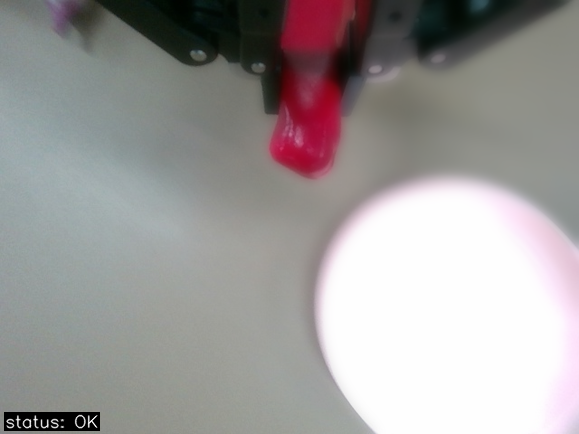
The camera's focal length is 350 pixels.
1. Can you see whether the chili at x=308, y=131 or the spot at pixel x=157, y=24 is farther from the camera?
chili at x=308, y=131
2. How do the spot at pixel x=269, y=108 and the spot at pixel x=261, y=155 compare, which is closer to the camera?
spot at pixel x=269, y=108
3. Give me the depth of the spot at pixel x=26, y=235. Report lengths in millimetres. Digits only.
302
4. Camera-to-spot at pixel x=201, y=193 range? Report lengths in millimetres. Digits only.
300
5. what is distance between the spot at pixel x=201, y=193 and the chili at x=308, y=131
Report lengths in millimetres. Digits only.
192
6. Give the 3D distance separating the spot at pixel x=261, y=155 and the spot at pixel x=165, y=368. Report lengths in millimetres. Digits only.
192
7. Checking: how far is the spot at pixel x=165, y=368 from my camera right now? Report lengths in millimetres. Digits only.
278
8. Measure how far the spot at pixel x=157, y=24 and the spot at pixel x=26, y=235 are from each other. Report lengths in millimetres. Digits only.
290
